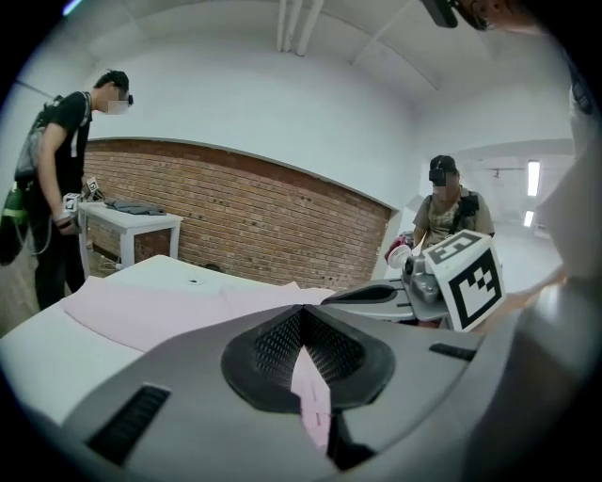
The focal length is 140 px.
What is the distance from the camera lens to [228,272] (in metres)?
1.298

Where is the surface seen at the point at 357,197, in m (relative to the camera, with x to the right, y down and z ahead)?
(0.619, -0.422, 1.486)

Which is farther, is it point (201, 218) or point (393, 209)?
point (393, 209)

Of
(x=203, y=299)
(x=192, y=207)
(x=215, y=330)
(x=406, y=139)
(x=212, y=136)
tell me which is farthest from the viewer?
(x=406, y=139)

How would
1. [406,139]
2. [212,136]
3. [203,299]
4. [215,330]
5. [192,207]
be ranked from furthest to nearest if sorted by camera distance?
[406,139]
[192,207]
[212,136]
[203,299]
[215,330]

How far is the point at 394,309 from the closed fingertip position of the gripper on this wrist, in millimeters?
86

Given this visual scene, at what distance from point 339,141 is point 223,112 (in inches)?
43.68

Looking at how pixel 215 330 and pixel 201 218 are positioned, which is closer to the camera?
pixel 215 330

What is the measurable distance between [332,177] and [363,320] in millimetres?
1350

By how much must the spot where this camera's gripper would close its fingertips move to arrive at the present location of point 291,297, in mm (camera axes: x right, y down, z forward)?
(-40, 128, 285)

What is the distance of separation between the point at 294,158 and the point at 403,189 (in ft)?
4.351

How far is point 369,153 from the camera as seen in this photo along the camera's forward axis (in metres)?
1.300

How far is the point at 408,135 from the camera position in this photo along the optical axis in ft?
4.485

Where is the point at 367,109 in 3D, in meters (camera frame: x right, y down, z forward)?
(0.736, -1.419, 1.203)

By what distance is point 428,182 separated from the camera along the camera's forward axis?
127.8cm

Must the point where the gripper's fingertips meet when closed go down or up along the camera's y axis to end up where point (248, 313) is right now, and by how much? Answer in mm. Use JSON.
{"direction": "down", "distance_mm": 121}

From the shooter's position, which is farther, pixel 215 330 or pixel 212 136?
pixel 212 136

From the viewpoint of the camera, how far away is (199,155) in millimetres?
1054

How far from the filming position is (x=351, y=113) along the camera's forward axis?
46.40 inches

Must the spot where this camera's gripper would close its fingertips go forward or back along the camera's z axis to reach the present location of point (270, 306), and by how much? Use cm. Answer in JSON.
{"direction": "forward", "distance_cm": 21.9}

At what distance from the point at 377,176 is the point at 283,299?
1.547 metres

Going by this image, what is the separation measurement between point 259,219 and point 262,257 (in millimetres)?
370

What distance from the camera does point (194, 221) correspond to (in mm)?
1144

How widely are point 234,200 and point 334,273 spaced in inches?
50.99

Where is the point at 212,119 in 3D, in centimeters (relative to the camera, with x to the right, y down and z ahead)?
(-79.3, -102.6, 91.5)

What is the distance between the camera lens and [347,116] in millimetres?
1176

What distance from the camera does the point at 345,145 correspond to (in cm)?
123.2
